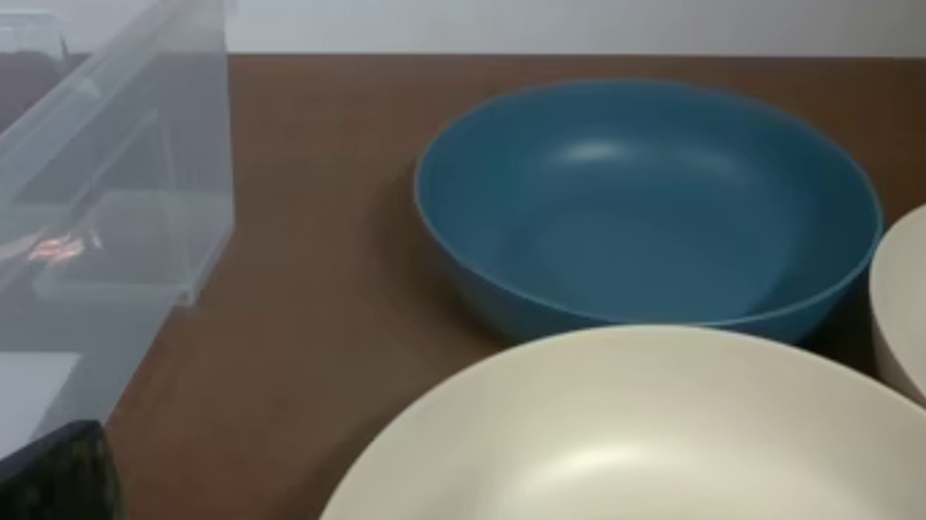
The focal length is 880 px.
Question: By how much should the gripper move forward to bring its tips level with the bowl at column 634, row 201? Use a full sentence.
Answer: Looking down the gripper's axis, the fingertips are behind the bowl at column 634, row 201 by 32.7cm.

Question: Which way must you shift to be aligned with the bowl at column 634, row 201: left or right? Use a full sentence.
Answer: In this image, the bowl at column 634, row 201 sits on the gripper's right.

